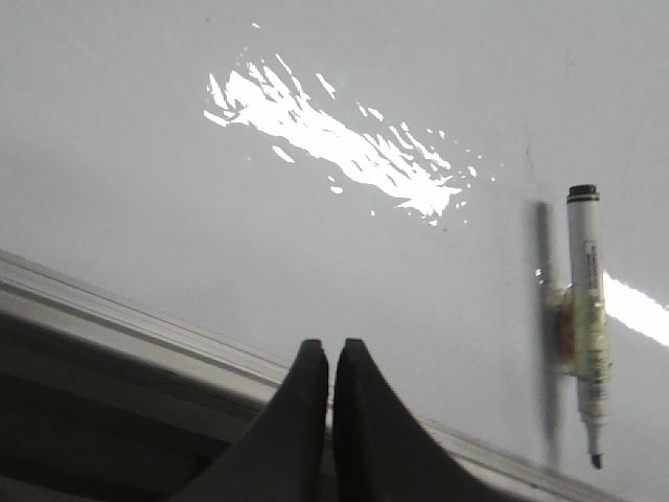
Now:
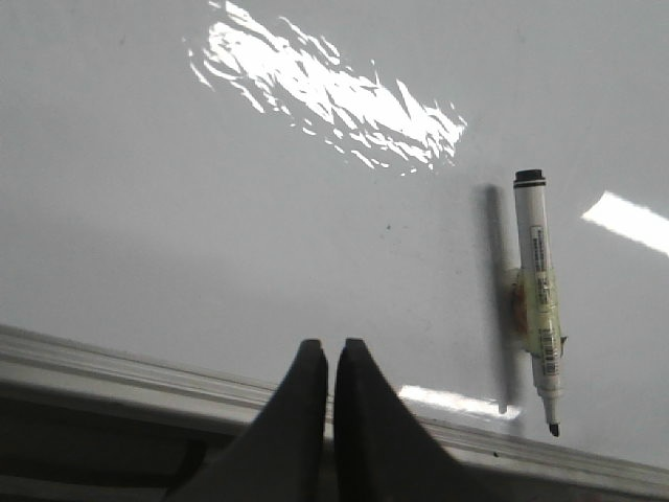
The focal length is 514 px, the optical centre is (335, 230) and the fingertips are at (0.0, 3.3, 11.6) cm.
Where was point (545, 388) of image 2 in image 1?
[590, 414]
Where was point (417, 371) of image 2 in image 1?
[463, 384]
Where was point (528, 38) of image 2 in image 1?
[579, 61]
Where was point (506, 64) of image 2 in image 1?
[554, 88]
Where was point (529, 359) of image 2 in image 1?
[573, 384]
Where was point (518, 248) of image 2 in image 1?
[569, 265]
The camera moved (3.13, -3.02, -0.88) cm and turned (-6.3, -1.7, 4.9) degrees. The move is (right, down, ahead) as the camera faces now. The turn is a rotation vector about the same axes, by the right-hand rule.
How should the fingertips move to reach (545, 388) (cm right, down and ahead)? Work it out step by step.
Same point in image 1: (590, 414)
Lens distortion: small
With the camera's turn undone = (590, 414) rotated by (6.3, 1.7, -4.9) degrees = (613, 332)
Parallax in x = 613 − 545 = 68 px
Pixels from centre = 613 − 335 = 278 px
Depth = (focal length × move right − pixels from centre × move ahead) ÷ parallax = (514 × 3.13 − 278 × (-0.88)) ÷ 68 = (1608.82 − (-244.64)) ÷ 68 = 1853.46 ÷ 68 = 27.3 cm
Right of the camera ≈ 11.1 cm
Down from the camera ≈ 8.3 cm
Offset = (right, down, depth) − fingertips = (11.1, 8.3, 27.3) − (0.0, 3.3, 11.6) = (11.1, 5.0, 15.7) cm
Between the fingers? no
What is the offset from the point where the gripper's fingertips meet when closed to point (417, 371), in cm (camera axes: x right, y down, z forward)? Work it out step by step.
Same point in image 1: (463, 384)
Lens distortion: small
With the camera's turn undone = (463, 384) rotated by (6.3, 1.7, -4.9) degrees = (486, 313)
Parallax in x = 486 − 417 = 69 px
Pixels from centre = 486 − 335 = 151 px
Depth = (focal length × move right − pixels from centre × move ahead) ÷ parallax = (514 × 3.13 − 151 × (-0.88)) ÷ 69 = (1608.82 − (-132.88)) ÷ 69 = 1741.7 ÷ 69 = 25.2 cm
Right of the camera = (x − centre x) × depth ÷ focal length = (417 − 335) × 25.2 ÷ 514 = 4.0 cm
Down from the camera = (y − centre y) × depth ÷ focal length = (371 − 230) × 25.2 ÷ 514 = 6.9 cm
Offset = (right, down, depth) − fingertips = (4.0, 6.9, 25.2) − (0.0, 3.3, 11.6) = (4.0, 3.6, 13.6) cm
Between the fingers? no
